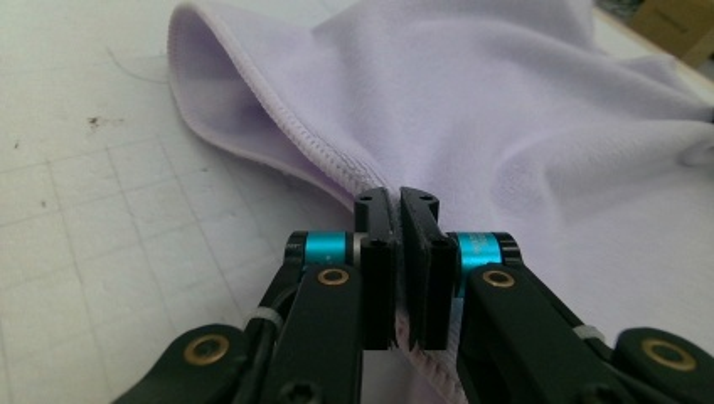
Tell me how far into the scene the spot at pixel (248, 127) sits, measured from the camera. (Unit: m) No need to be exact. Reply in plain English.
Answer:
0.16 meters from the camera.
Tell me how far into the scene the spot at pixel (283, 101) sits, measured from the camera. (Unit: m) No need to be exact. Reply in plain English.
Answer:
0.13 meters from the camera.
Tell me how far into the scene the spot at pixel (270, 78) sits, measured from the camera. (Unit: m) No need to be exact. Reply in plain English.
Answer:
0.14 meters from the camera.
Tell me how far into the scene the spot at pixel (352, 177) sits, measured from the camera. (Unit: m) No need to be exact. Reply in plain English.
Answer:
0.12 meters from the camera.
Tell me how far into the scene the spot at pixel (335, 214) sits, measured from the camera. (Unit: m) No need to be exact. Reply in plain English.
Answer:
0.15 meters from the camera.
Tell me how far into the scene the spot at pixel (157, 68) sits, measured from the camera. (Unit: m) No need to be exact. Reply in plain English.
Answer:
0.18 meters from the camera.
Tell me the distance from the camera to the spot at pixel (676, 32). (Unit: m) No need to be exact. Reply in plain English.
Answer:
I'd say 2.10 meters.
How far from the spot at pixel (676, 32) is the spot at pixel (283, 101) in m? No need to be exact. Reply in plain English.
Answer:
Straight line: 2.88 meters.
